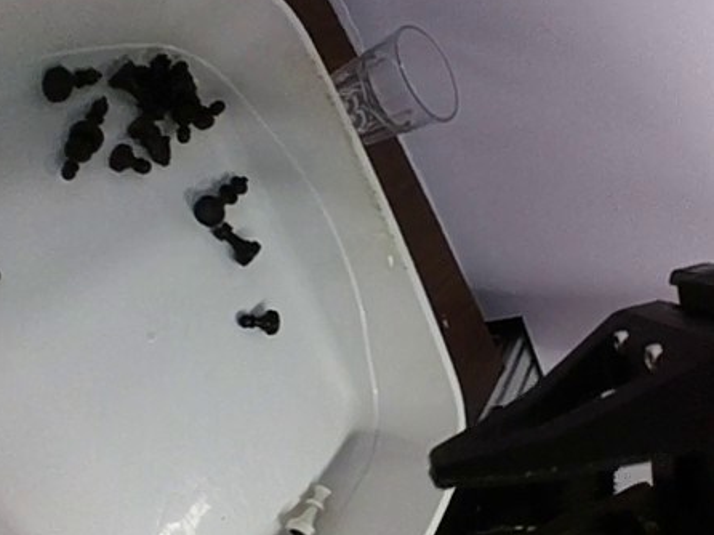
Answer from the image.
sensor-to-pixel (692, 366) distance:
0.097 meters
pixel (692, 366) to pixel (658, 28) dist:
0.423 meters
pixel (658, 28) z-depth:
0.393 meters
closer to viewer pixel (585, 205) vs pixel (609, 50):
pixel (609, 50)
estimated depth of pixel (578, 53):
0.442 meters
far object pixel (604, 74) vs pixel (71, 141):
pixel (604, 74)
